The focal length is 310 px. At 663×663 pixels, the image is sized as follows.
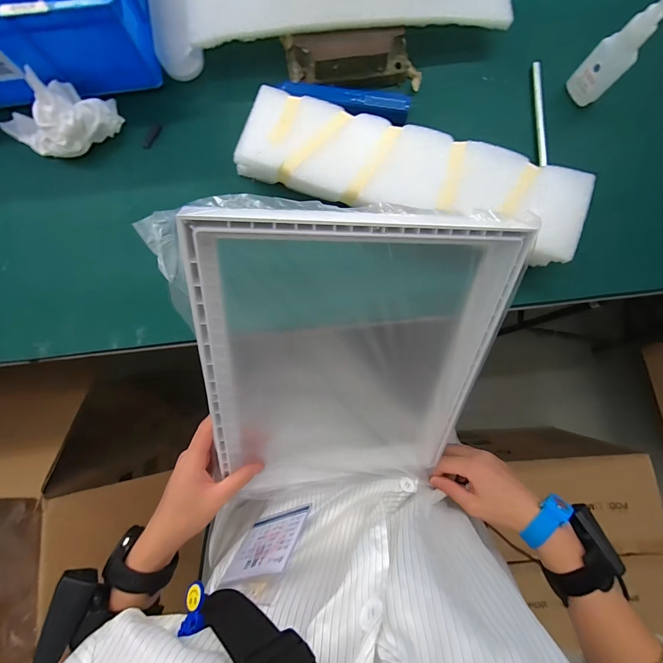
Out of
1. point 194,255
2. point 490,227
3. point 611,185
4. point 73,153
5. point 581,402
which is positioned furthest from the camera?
point 581,402

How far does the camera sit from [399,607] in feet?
0.706

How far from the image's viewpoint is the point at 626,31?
0.921 ft

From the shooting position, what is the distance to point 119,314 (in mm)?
325

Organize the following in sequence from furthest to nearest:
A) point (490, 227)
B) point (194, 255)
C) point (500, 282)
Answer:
point (500, 282), point (490, 227), point (194, 255)

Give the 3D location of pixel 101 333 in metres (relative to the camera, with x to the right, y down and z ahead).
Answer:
(-0.236, 0.002, 0.323)

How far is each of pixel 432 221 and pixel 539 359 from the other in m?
0.962

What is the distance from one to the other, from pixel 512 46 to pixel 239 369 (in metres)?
0.458

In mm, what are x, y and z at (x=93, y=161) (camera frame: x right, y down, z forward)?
(-258, -184, 340)

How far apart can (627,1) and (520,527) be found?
1.910 feet

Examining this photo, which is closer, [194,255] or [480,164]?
[194,255]

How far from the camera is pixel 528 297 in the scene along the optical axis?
1.426 feet

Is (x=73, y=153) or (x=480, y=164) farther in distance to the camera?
(x=73, y=153)

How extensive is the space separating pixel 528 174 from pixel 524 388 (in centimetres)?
85.0

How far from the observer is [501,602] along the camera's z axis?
224mm

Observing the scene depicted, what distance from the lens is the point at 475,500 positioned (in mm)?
388

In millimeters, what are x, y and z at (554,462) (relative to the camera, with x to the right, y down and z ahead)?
(515, 304, 728)

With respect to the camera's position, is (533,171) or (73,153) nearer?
(533,171)

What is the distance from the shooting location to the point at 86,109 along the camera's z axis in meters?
0.311

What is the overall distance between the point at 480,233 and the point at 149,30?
0.388m

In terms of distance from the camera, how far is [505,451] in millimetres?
794

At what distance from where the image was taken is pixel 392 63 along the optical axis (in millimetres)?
331

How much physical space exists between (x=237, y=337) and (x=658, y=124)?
0.495m
